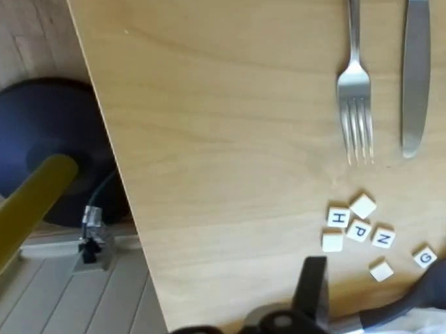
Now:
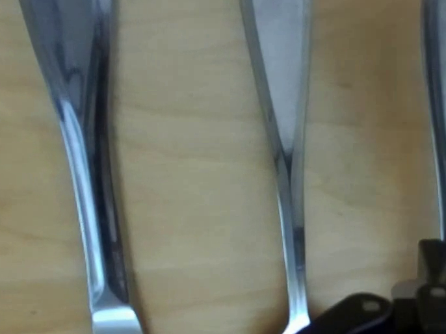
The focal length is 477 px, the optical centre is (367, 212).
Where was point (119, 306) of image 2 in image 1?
out of view
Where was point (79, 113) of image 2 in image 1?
out of view
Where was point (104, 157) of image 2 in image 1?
out of view
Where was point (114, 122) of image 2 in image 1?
out of view
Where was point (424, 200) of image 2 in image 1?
out of view
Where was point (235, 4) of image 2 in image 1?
out of view
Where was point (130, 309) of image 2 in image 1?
out of view
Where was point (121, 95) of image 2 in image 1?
out of view
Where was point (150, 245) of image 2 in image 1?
out of view
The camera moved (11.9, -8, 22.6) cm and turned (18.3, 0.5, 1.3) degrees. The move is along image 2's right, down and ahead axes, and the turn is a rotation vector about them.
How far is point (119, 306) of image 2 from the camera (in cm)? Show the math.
Match in image 1: out of view, so can't triangulate
Depth by eye ≈ 16.4 cm
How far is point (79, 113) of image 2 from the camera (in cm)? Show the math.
Match in image 1: out of view, so can't triangulate
Depth by eye ≈ 14.9 cm
